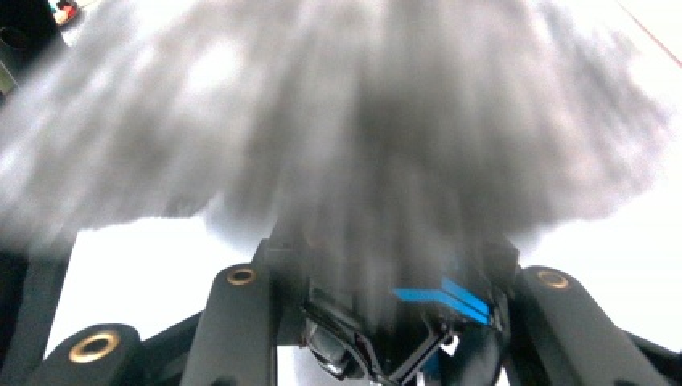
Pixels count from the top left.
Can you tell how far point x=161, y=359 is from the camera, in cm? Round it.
6 cm.
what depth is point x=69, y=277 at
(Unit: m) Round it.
0.13 m.
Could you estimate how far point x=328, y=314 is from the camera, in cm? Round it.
7 cm.
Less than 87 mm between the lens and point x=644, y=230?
No.
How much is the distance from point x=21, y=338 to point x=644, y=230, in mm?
301 mm.
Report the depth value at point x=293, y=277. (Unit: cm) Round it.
8 cm.
